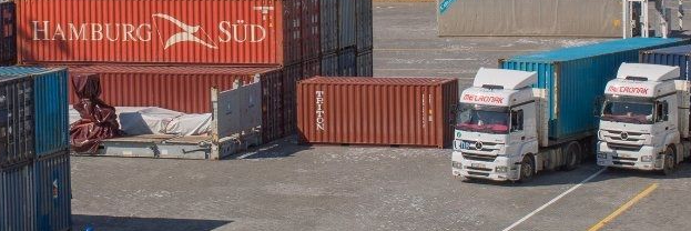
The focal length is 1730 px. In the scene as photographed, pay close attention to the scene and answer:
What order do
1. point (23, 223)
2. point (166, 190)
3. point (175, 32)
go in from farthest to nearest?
point (175, 32) > point (166, 190) > point (23, 223)

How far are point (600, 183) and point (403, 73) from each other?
23117mm

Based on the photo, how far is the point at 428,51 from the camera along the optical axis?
75090mm

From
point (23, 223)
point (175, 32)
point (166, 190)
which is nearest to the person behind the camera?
point (23, 223)

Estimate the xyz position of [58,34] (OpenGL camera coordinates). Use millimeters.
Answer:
(-9048, 2531, -54160)

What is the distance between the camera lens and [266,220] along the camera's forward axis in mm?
40852

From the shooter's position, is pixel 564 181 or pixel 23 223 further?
pixel 564 181

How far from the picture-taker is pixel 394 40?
79207 mm

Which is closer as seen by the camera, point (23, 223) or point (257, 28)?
point (23, 223)

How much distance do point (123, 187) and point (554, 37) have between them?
37.7m

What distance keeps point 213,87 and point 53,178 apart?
12.9 metres

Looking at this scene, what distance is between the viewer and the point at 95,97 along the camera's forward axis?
50678mm

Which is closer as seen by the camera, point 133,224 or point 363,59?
point 133,224

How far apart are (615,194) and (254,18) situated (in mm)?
13955

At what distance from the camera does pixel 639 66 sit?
152ft

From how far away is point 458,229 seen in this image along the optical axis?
3969cm

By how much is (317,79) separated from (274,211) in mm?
10122

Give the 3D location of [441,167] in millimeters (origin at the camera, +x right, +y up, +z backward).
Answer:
(2639, -1413, -47679)

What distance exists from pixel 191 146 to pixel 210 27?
5.16 m

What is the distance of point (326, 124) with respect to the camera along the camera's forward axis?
51.3 metres

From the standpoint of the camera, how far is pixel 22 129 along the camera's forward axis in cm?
3763

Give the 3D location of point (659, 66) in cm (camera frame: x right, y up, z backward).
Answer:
(836, 132, -4662)

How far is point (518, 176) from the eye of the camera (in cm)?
4476
